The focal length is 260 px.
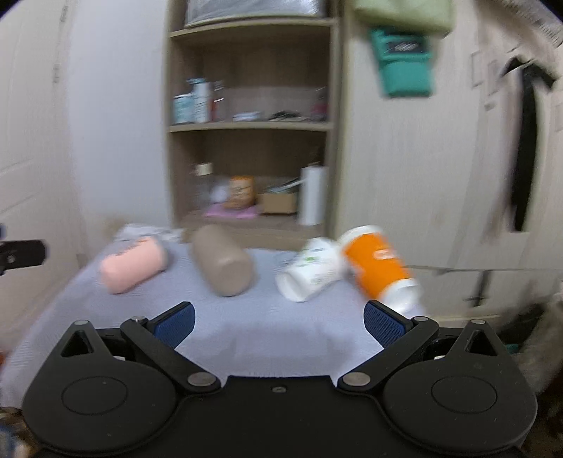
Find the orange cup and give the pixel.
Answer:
(378, 266)

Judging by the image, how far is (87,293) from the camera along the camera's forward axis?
1.115 ft

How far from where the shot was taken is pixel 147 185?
1.124 m

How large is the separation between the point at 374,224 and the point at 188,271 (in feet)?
1.568

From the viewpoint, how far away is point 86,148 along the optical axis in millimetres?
1045

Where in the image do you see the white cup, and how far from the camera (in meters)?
[310, 270], 0.350 meters

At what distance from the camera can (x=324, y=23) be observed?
1.595ft

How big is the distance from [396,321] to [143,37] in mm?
1365

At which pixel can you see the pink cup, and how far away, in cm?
[132,266], 35.1 cm

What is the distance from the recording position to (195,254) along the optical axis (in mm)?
380

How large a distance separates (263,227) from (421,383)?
2.474 feet

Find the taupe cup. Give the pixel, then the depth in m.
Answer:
[223,264], 0.336 m

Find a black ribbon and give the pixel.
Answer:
[528,148]

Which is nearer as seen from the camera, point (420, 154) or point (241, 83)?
point (420, 154)

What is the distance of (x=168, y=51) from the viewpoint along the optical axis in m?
0.556

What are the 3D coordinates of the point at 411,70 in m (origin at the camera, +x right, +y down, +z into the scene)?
(0.300, -0.393, 0.440)

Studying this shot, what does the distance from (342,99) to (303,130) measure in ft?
1.098

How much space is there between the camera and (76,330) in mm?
67

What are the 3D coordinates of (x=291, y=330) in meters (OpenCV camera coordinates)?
(0.017, 0.108, 0.315)

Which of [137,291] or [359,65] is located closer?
[137,291]

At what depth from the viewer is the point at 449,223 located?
62.5cm

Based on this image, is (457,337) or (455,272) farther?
(455,272)
